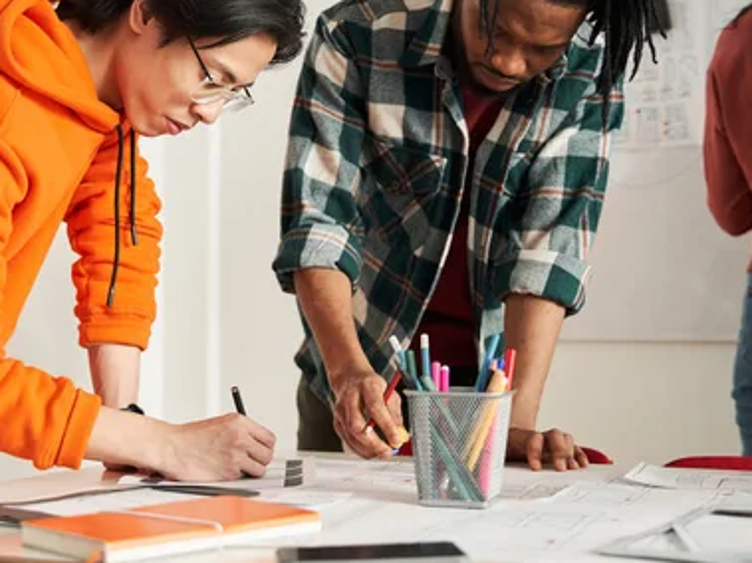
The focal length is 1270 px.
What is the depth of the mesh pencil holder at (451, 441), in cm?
110.6
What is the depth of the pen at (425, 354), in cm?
117.4
